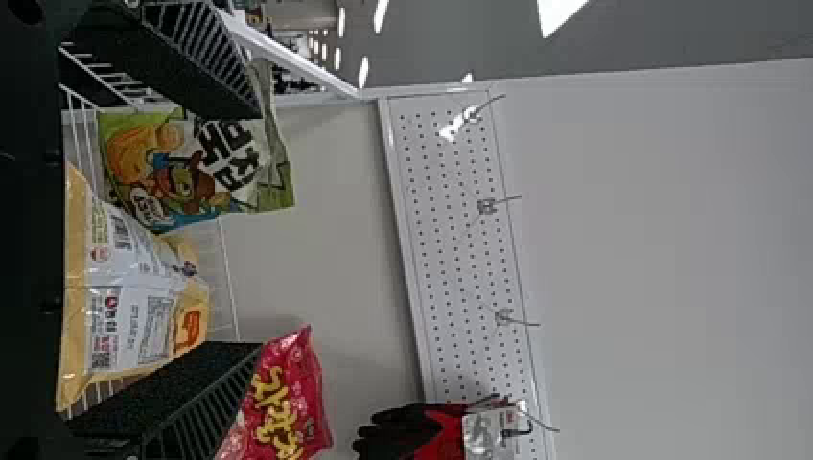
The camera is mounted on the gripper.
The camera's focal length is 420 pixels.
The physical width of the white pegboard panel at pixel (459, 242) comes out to 18cm.
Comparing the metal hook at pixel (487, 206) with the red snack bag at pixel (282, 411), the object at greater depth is the metal hook.
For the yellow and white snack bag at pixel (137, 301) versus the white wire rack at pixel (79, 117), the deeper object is the white wire rack.
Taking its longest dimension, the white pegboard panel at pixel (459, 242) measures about 47cm.
